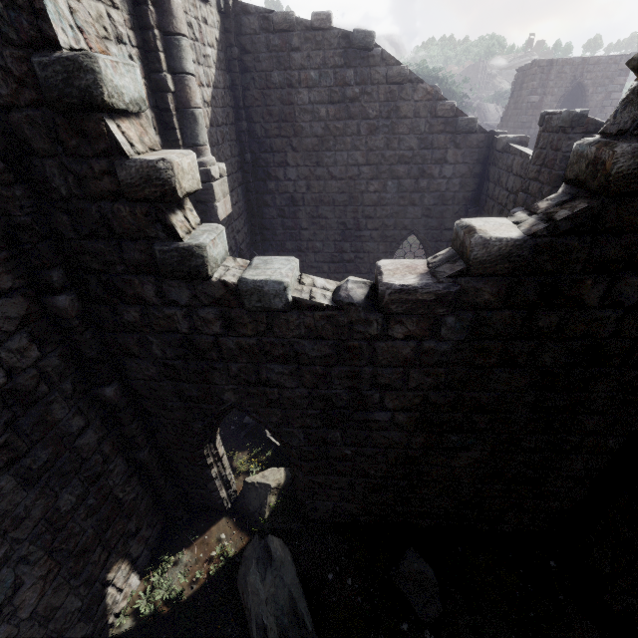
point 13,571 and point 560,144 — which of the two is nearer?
point 13,571

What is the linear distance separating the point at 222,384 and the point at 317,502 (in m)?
3.73

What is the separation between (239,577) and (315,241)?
11.0 metres

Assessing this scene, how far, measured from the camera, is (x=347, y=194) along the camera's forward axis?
40.1ft

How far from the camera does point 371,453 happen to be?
5.80 meters

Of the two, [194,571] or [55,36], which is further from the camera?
[194,571]

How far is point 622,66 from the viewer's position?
71.1 feet

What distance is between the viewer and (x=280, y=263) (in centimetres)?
451

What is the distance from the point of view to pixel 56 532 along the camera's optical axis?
4.55m

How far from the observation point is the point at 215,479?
688cm

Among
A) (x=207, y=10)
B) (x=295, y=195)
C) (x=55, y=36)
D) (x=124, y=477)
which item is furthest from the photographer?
(x=295, y=195)

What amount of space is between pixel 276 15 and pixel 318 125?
314 centimetres

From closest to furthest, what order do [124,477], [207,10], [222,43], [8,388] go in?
[8,388] < [124,477] < [207,10] < [222,43]

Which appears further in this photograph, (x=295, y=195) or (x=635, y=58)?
(x=295, y=195)

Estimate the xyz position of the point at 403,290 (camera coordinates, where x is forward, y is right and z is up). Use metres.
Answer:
(3.99, 1.05, 0.36)

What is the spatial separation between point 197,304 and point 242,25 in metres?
10.6

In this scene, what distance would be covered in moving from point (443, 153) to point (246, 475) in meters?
12.1

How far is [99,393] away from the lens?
512 cm

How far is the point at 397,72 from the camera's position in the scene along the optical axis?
10164 mm

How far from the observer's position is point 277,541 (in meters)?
6.46

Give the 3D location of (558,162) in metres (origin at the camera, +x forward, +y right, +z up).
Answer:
(6.70, 5.04, 3.28)

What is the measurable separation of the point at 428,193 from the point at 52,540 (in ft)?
43.9

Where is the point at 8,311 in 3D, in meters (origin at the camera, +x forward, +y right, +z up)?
(3.86, -3.76, 0.09)
